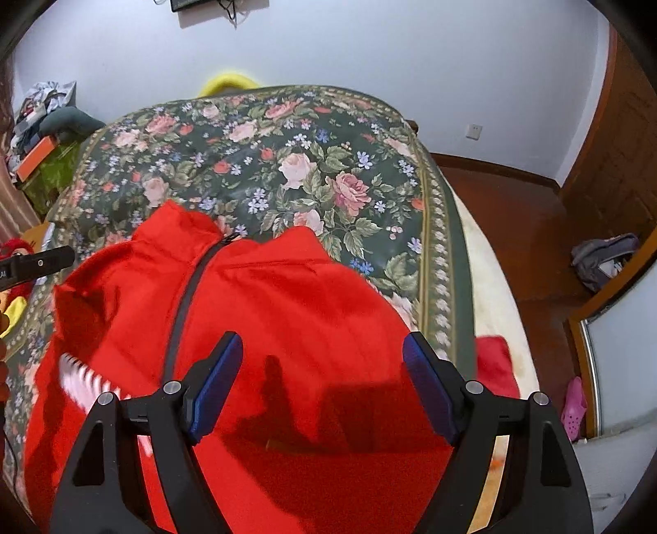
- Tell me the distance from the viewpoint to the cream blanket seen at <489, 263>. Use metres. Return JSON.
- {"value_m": 0.280}
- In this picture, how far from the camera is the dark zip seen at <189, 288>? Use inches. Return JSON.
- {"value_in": 7.2}
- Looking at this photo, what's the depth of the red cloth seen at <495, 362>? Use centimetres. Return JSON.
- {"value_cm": 20.8}
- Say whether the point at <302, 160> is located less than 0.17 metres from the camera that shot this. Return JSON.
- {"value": false}
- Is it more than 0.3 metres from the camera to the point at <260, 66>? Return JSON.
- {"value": true}
